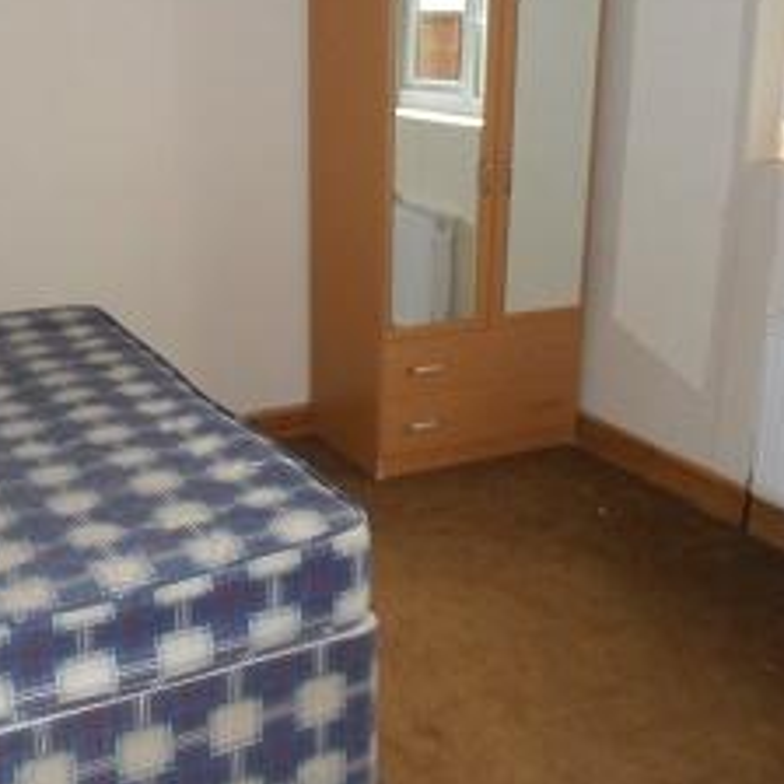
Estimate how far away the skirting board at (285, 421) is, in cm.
398.2
